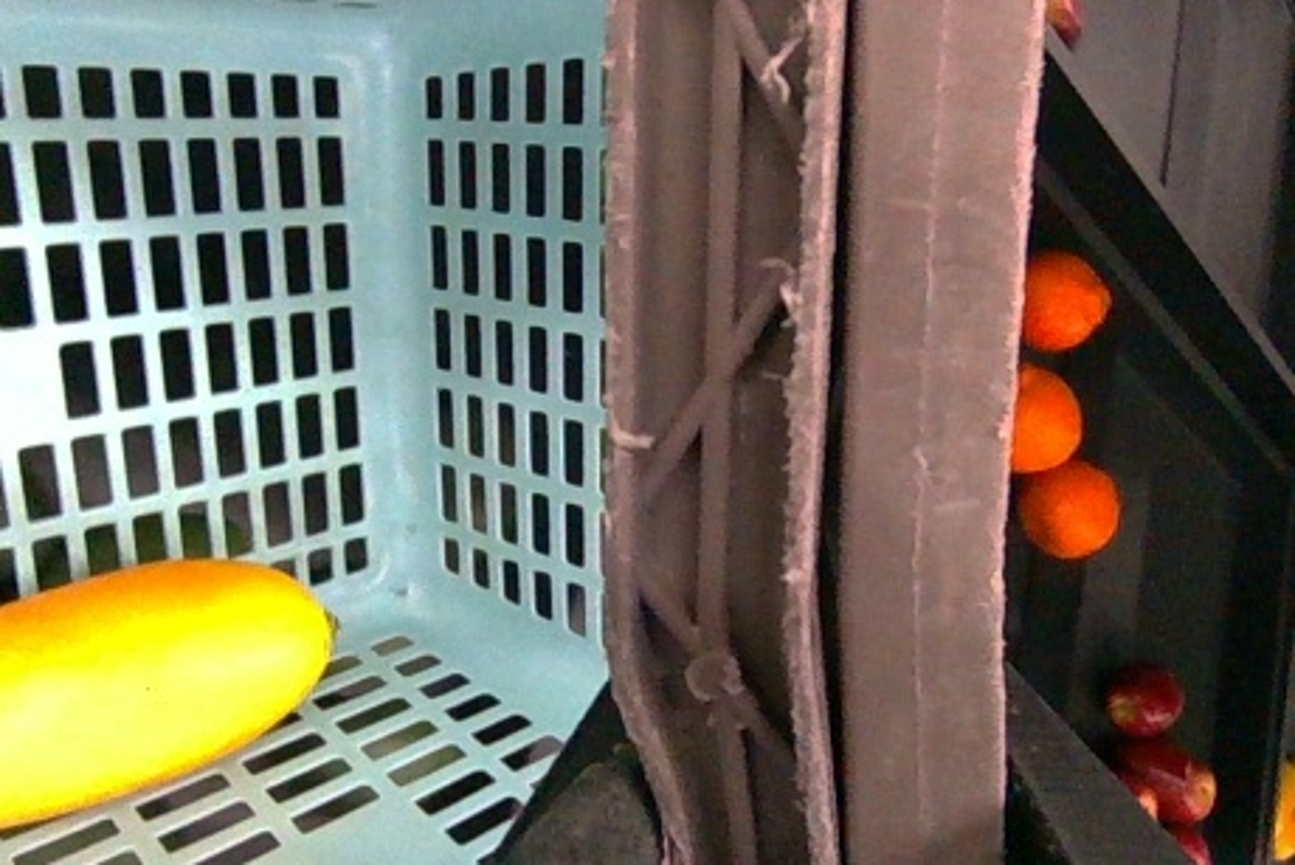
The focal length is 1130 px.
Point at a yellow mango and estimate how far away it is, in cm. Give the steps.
Location: (77, 688)
Edge pixels: (40, 592), (109, 800)
Apparent span = sqrt((109 - 40)^2 + (800 - 592)^2) = 219 px
Actual span: about 5.7 cm
Depth = focal length * actual span / apparent span = 1130 * 5.7 / 219 = 29.4 cm
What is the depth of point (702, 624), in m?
0.08
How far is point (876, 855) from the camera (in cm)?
7.7
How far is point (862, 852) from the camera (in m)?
0.08
